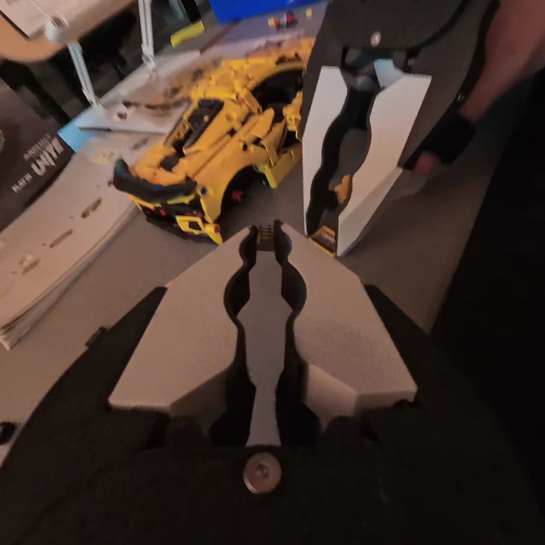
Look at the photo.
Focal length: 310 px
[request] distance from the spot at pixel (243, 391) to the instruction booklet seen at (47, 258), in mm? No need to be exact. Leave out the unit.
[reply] 263
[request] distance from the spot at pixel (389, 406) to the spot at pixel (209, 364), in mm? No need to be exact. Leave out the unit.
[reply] 40
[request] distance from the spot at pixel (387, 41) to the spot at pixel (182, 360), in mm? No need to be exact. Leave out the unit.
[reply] 167
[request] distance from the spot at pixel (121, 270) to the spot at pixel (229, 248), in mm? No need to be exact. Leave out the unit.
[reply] 192
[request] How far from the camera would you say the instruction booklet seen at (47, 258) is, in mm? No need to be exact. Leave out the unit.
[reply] 309
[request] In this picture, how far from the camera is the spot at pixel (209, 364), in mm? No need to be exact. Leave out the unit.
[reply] 73
